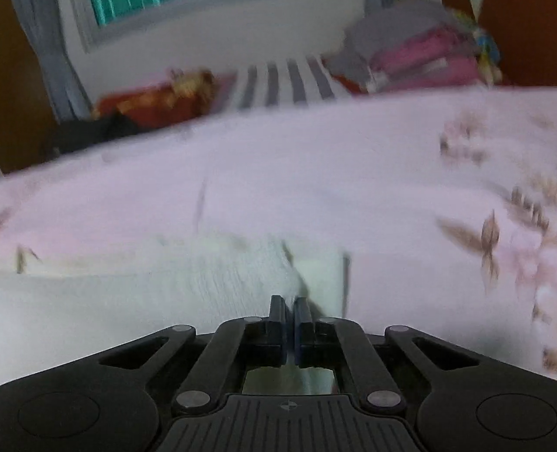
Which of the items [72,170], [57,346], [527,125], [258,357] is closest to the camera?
[258,357]

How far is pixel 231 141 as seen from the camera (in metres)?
0.317

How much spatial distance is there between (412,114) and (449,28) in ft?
3.098

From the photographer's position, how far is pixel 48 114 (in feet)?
5.156

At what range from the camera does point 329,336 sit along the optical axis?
0.315 feet

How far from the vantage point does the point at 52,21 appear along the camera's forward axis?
1.173 m

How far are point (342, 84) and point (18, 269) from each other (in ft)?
3.865

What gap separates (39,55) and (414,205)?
6.546 ft

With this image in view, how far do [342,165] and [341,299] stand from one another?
0.125 m

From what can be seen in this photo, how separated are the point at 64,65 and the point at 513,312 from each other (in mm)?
2046

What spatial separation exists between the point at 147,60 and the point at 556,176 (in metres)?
1.825

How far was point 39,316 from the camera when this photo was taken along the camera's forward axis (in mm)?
186

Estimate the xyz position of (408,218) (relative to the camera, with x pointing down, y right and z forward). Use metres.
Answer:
(-0.005, 0.086, 0.203)

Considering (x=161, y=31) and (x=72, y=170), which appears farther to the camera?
(x=161, y=31)

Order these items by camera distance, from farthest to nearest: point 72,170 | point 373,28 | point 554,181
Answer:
point 373,28 → point 72,170 → point 554,181

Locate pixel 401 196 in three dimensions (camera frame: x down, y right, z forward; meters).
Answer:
(-0.021, 0.088, 0.220)

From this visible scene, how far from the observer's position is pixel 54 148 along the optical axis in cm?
87.3

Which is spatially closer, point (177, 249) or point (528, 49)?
point (177, 249)

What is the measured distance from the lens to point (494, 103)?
0.306 meters

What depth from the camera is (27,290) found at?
208mm

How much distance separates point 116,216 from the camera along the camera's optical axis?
0.258 meters

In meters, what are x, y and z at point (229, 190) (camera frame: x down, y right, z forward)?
(-0.028, -0.039, 0.256)

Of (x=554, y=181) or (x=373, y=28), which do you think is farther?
(x=373, y=28)
